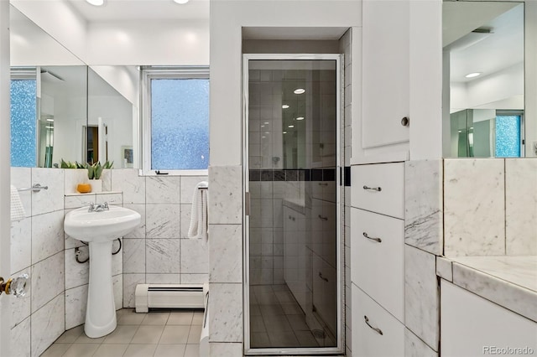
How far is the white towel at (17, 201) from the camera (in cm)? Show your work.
Opposite edges: (11, 184), (11, 221)
True span ≈ 20.6 cm
Span in the image = 221 - 184 = 37 px
Focal length ≈ 310 px
Depth = focal length · true span / span in the image = 310 · 20.6 / 37 = 172.6 cm
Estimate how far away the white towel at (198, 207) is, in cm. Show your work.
Opposite edges: (201, 181), (197, 239)
True span ≈ 36.6 cm
Span in the image = √((201 - 197)² + (239 - 181)²) = 58 px
Depth = focal length · true span / span in the image = 310 · 36.6 / 58 = 195.6 cm
